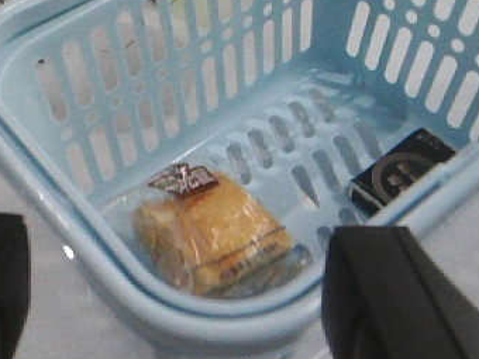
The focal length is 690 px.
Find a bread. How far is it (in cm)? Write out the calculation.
Position in the image: (207, 237)
Edge pixels: (155, 262), (259, 203)
Apparent size = sqrt((259 - 155)^2 + (262 - 203)^2) = 120 px
Physical size: about 7.4 cm
Depth = focal length * physical size / apparent size = 690 * 7.4 / 120 = 42.5 cm
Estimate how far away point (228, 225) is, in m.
0.415
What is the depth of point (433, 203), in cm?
27.3
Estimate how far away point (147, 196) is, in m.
0.429
